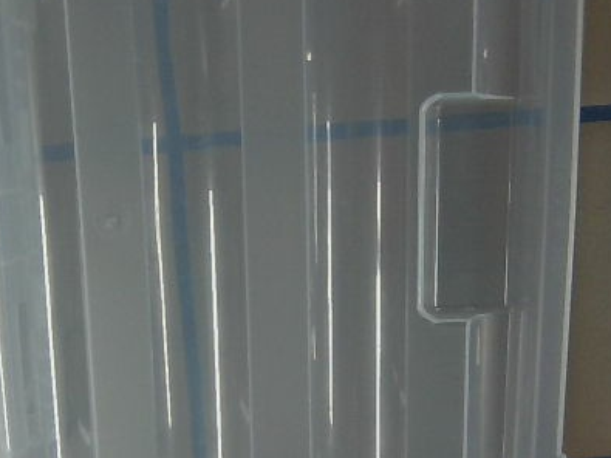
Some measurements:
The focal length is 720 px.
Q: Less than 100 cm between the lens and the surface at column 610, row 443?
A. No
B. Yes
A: B. Yes
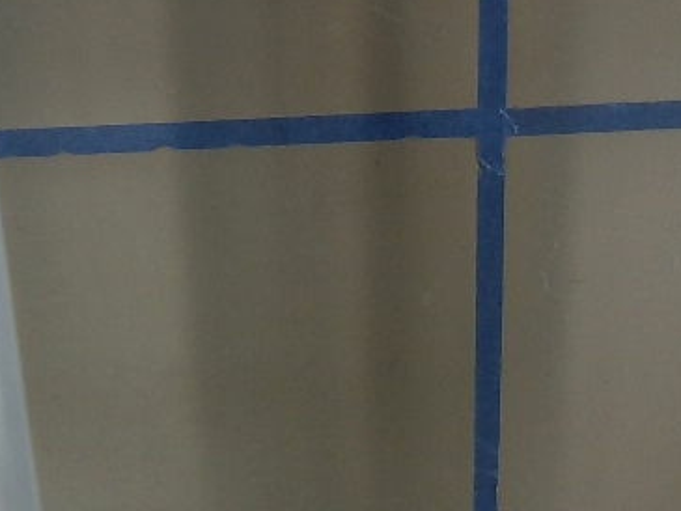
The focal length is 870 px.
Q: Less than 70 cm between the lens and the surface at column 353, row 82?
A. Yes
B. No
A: A. Yes
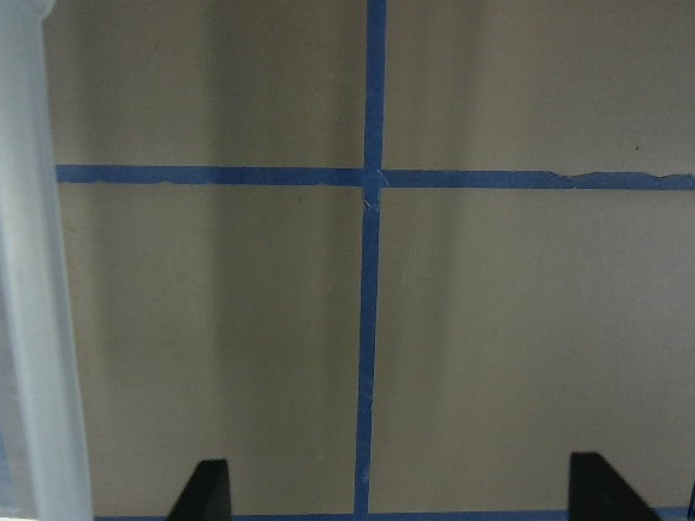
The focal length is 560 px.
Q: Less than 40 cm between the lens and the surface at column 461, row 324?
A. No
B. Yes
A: B. Yes
